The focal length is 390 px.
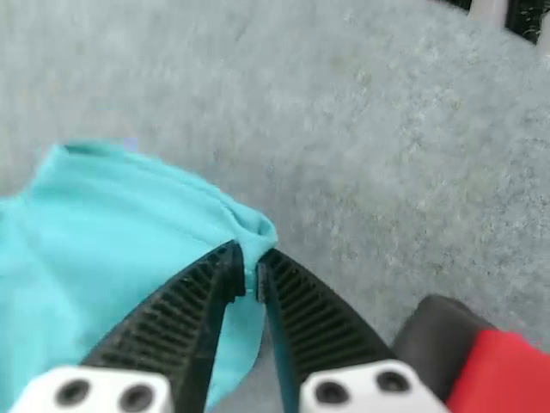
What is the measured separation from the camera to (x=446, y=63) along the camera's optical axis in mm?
254

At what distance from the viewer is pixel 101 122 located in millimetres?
225

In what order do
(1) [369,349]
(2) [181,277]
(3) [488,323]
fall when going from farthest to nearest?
(3) [488,323] → (2) [181,277] → (1) [369,349]

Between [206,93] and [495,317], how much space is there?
0.222 m

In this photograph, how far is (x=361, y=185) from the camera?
23.9 centimetres

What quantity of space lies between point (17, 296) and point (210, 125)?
0.441 ft

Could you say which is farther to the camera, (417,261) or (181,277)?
(417,261)

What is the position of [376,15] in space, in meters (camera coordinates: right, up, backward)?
(0.069, 0.120, -0.252)

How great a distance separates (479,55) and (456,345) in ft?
0.606

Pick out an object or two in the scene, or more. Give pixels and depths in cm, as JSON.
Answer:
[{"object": "teal shirt", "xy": [129, 224], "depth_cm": 18.3}]

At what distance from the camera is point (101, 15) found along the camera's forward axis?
0.233 meters

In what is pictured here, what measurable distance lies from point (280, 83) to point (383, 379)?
0.196m

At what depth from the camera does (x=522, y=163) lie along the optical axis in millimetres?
253

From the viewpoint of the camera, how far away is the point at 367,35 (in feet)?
0.820

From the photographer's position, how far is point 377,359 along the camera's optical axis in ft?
0.276

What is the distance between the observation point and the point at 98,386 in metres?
0.072

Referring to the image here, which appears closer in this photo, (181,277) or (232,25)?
(181,277)

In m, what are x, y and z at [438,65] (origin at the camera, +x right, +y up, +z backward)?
(0.109, 0.087, -0.253)
